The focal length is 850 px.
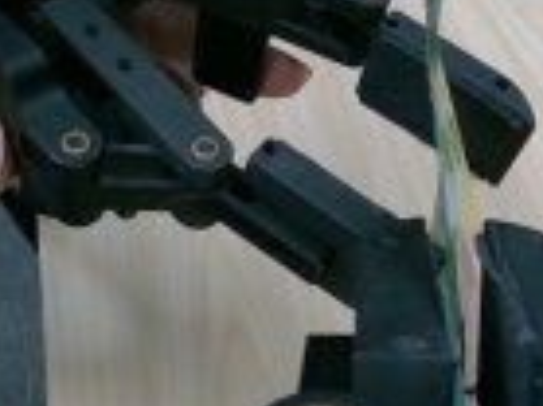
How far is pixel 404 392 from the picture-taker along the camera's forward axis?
77mm

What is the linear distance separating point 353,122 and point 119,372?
141 mm

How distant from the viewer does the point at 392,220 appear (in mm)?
154

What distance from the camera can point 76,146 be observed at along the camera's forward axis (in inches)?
6.10

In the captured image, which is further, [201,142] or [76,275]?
[76,275]

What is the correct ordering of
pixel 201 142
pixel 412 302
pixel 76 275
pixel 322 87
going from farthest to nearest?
pixel 322 87 > pixel 76 275 > pixel 201 142 > pixel 412 302

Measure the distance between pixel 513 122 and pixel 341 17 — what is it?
0.155ft

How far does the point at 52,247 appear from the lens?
13.94 inches

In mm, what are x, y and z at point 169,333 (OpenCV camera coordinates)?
(-36, 48, 319)

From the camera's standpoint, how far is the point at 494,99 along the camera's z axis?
177 mm

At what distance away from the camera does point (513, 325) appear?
0.081 meters

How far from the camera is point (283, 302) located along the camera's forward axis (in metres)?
0.317

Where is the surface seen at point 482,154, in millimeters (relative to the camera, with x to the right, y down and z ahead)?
(48, -11, 187)

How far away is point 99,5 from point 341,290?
78 millimetres

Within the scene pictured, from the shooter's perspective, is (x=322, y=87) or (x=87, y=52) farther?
(x=322, y=87)

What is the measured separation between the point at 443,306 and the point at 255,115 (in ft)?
0.970

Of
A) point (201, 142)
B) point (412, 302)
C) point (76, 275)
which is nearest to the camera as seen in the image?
point (412, 302)

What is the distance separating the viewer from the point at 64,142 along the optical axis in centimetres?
15.5

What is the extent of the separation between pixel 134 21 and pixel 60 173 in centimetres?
8.6

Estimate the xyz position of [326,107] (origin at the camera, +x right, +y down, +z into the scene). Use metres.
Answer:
(0.025, -0.041, 0.373)

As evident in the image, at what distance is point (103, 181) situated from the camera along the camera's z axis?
0.158m

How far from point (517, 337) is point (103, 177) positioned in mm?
97
